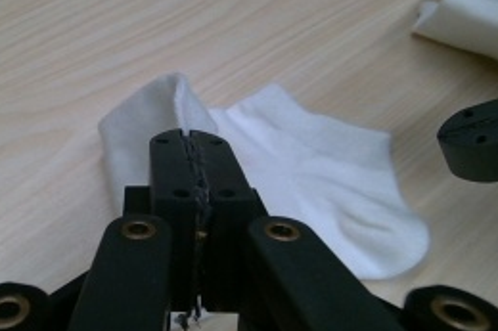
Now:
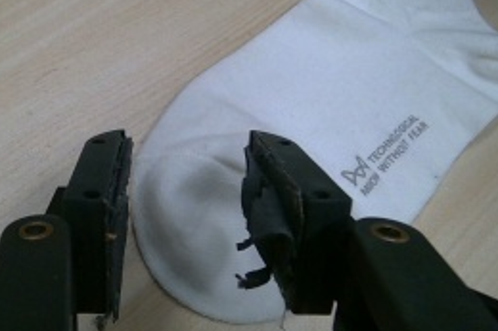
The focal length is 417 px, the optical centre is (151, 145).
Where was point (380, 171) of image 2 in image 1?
hidden
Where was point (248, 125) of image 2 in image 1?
hidden
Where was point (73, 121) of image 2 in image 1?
hidden
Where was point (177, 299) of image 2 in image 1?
out of view
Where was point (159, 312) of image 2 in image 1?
out of view
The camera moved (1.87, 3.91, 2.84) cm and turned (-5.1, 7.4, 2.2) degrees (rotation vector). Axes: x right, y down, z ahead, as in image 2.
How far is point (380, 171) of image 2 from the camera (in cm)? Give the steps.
Match in image 1: hidden, so can't triangulate
Estimated depth ≈ 13.9 cm
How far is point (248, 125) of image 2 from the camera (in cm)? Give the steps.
Match in image 1: hidden, so can't triangulate
Estimated depth ≈ 13.6 cm
